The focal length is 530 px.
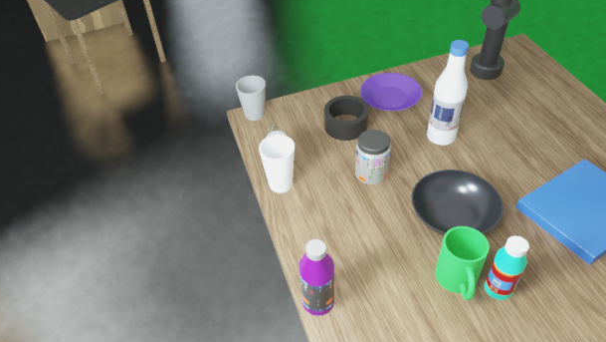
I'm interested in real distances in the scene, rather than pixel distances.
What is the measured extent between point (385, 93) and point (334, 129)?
0.633 ft

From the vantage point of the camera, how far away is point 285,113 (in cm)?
126.4

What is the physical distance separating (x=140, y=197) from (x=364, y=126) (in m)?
1.30

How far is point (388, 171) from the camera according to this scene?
112.4 cm

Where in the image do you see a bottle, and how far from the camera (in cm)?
[506, 268], 85.4 cm

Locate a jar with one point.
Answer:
[372, 157]

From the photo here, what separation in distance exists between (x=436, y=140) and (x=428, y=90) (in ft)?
0.59

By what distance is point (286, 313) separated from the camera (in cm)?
180.2

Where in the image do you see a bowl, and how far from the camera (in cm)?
[457, 201], 105.7 cm

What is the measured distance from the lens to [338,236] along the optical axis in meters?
1.01

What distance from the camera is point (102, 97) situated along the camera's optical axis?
2.66 meters

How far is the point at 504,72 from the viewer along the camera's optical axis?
132.5 centimetres

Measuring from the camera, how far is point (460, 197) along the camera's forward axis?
3.483 feet

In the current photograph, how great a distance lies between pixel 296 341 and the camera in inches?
68.24

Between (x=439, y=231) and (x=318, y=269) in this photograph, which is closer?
(x=318, y=269)

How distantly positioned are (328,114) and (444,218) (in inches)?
13.20

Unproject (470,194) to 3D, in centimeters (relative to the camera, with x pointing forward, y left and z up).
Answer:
(105.7, -31.9, -4.6)

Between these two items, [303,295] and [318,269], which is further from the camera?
[303,295]

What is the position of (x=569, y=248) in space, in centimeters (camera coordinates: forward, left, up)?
(97.9, -46.4, -13.6)
